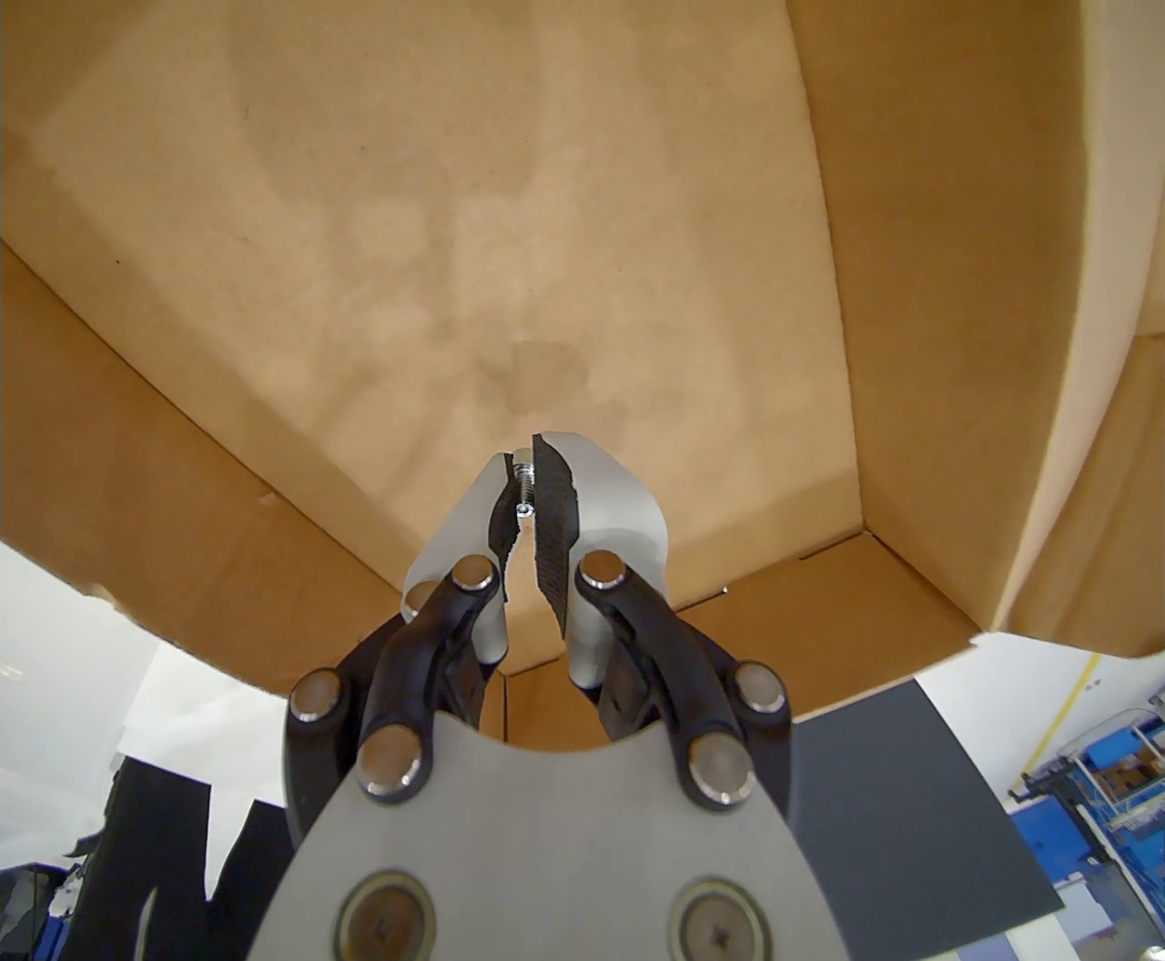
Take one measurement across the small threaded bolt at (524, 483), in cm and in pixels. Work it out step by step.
Actual size: about 2.0 cm
Opposite edges: (522, 449), (527, 517)
Size in pixels = sqrt((527 - 522)^2 + (517 - 449)^2) = 68 px
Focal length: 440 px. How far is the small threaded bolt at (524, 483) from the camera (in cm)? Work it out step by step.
Distance = focal length * actual size / size in pixels = 440 * 2.0 / 68 = 12.9 cm
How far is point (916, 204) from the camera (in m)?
0.094
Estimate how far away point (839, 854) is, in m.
0.591
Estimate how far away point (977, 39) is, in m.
0.063
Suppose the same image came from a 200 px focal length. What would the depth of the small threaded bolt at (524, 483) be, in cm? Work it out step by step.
Distance = focal length * actual size / size in pixels = 200 * 2.0 / 68 = 5.9 cm
